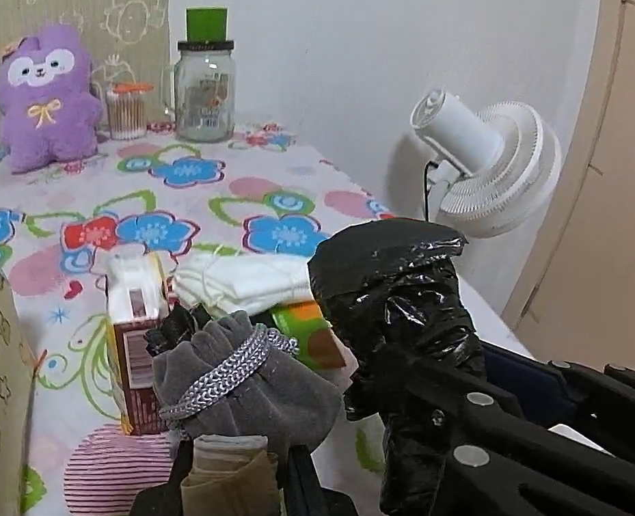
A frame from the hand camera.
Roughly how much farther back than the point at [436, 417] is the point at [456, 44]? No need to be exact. About 0.66 m.
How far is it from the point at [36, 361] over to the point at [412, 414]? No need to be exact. Straight line: 0.21 m.
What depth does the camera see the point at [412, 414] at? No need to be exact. Approximately 0.12 m.
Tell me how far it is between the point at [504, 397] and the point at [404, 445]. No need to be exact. They're about 0.04 m apart.
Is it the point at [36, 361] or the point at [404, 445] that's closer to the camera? The point at [404, 445].
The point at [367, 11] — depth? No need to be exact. I'd say 0.66 m.
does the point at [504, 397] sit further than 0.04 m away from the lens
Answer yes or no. Yes
